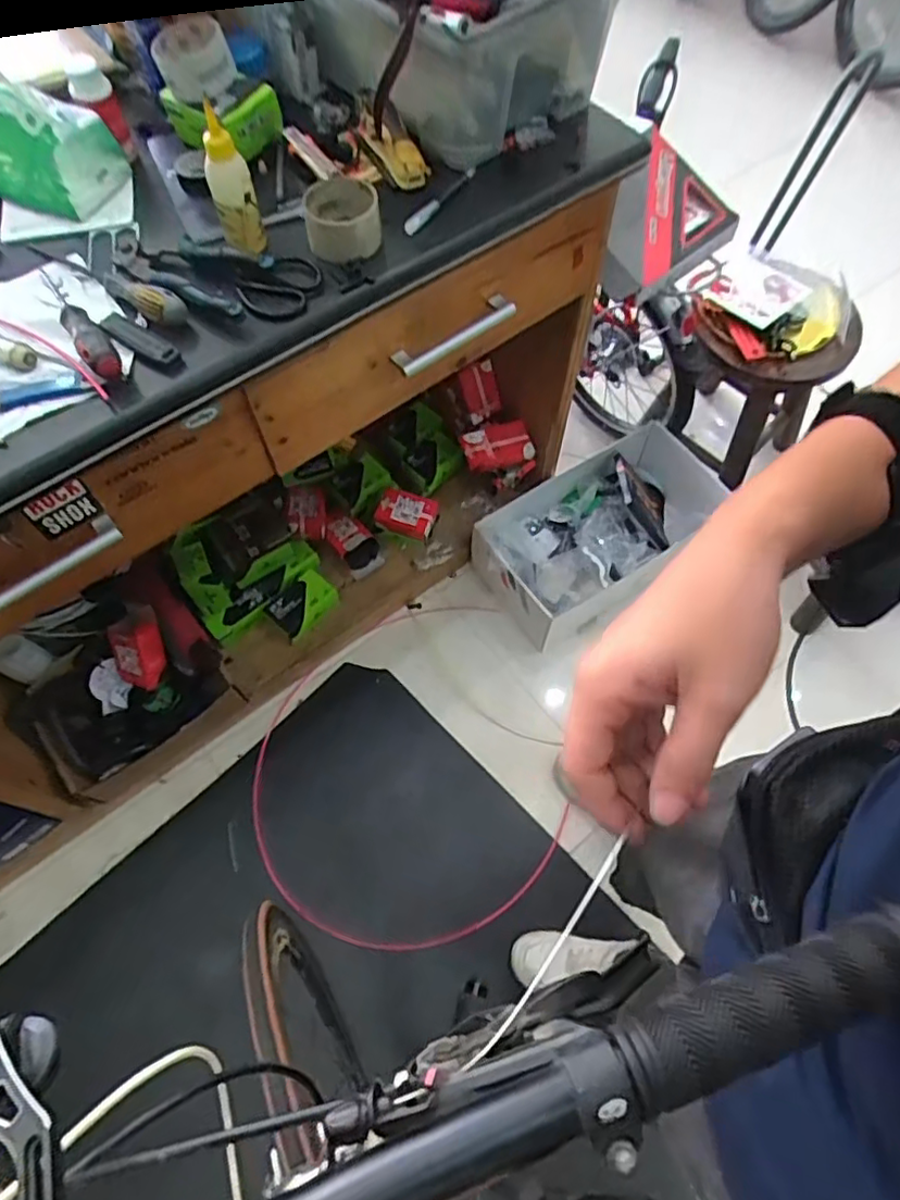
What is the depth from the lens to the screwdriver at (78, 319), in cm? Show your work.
Edge pixels: (41, 269), (123, 378)
Physical size across the line of sight: about 13.7 cm
Size in pixels = sqrt((123 - 41)^2 + (378 - 269)^2) = 136 px
Focal length: about 670 px
Distance = focal length * physical size / size in pixels = 670 * 13.7 / 136 = 67.5 cm
